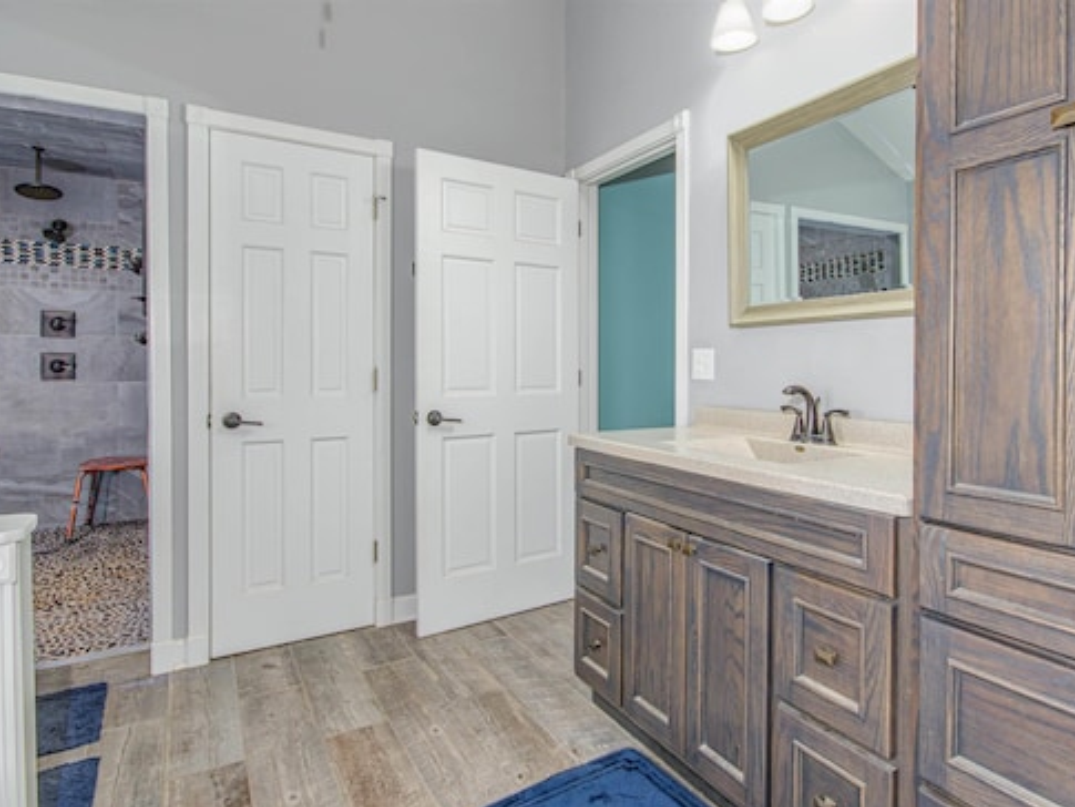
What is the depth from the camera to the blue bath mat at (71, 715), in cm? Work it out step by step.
Edges: (107, 683), (39, 756)
True size across the view ≈ 32.9 cm
Size in pixels = √((107 − 39)² + (756 − 683)²) = 100 px
Focal length ≈ 720 px
Distance from the camera = focal length × true size / size in pixels = 720 × 32.9 / 100 = 236.9 cm
